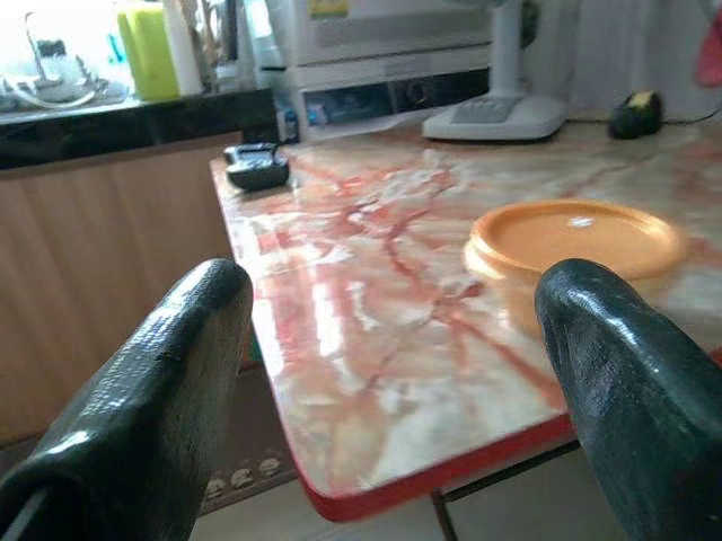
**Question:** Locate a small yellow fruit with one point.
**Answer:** No small yellow fruit in view

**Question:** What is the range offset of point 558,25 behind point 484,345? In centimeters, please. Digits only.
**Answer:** 77.8

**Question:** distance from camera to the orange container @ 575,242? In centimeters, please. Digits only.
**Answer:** 30.7

